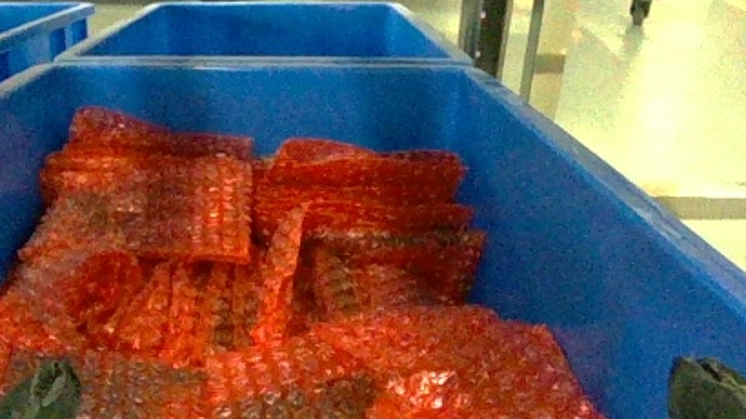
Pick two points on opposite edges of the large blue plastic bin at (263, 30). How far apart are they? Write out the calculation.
Real size ≈ 35.5 cm
Edge pixels: (106, 29), (437, 33)
Apparent size = √((437 − 106)² + (33 − 29)²) = 331 px
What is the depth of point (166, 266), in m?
0.414
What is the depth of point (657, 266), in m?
0.265
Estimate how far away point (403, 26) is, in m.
0.880
